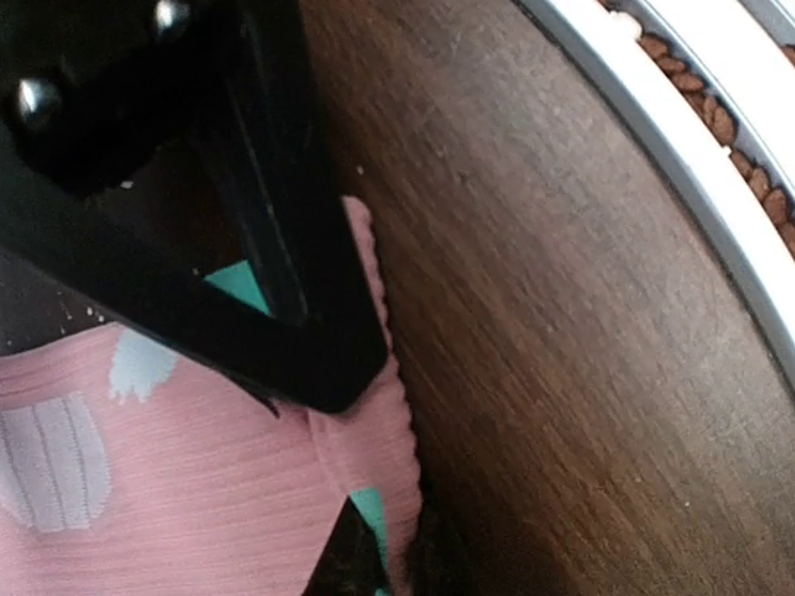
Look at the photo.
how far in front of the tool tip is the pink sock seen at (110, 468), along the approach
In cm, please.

1.8

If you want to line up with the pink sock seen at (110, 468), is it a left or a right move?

left

